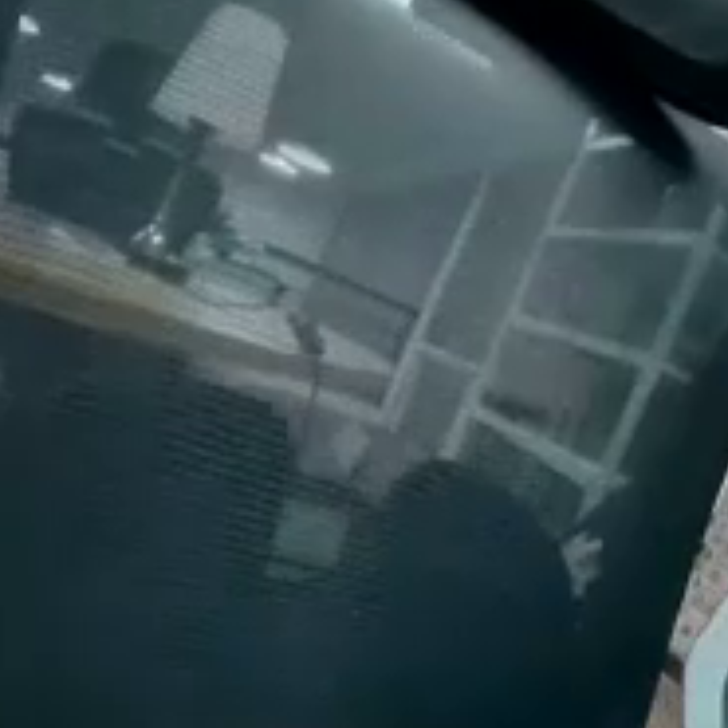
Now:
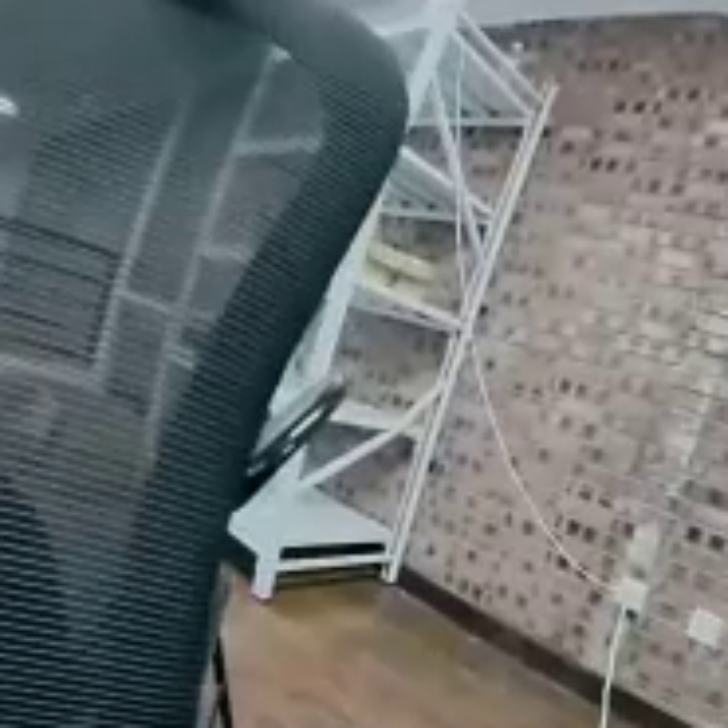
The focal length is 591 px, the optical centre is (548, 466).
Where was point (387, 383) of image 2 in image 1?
hidden
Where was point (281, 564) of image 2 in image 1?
hidden
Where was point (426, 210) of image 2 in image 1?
hidden
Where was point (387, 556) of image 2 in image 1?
hidden
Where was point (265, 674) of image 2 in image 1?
hidden
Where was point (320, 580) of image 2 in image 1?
hidden
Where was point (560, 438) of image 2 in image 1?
out of view
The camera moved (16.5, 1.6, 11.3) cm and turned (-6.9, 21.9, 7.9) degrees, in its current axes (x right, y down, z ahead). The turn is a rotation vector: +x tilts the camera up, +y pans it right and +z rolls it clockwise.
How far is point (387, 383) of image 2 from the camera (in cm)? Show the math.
Match in image 1: hidden, so can't triangulate
Depth by eye ~ 235.5 cm
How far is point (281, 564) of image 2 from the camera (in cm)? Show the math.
Match in image 1: hidden, so can't triangulate
Depth by eye ~ 176.4 cm
